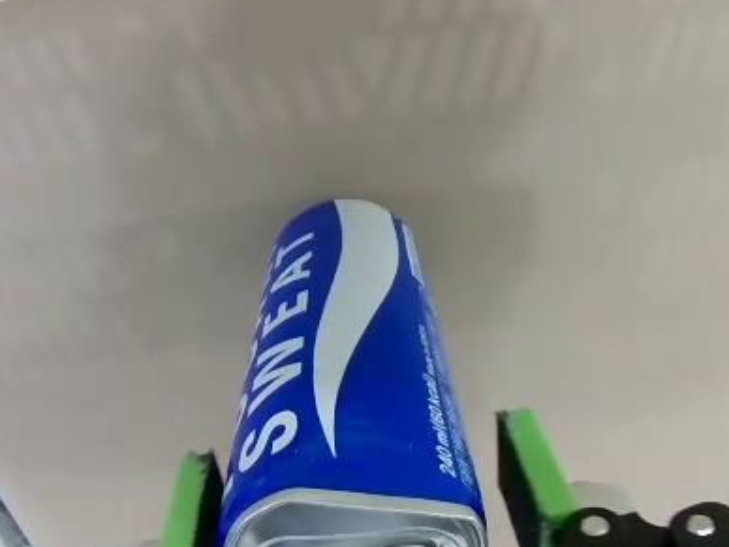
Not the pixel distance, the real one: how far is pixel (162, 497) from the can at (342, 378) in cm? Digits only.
19

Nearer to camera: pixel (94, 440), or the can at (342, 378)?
can at (342, 378)

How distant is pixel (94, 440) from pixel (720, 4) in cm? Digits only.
30

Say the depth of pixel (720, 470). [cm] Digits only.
29

